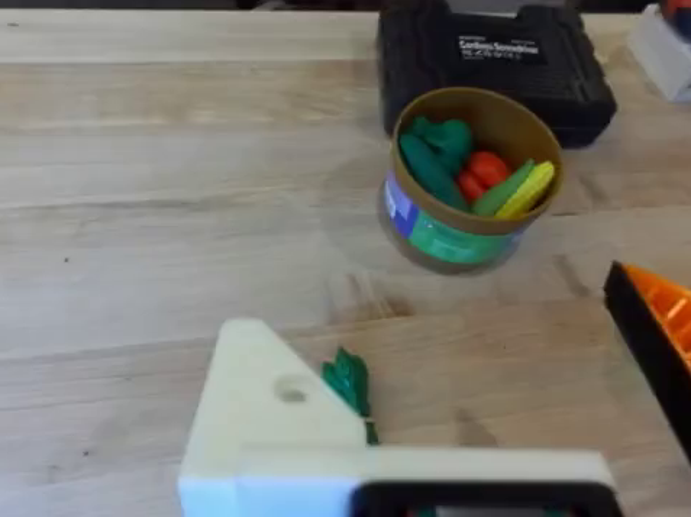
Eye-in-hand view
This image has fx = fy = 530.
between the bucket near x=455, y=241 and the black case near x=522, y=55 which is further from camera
the black case
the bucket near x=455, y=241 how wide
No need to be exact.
13 cm
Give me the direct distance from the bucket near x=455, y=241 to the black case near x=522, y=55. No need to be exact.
25 cm
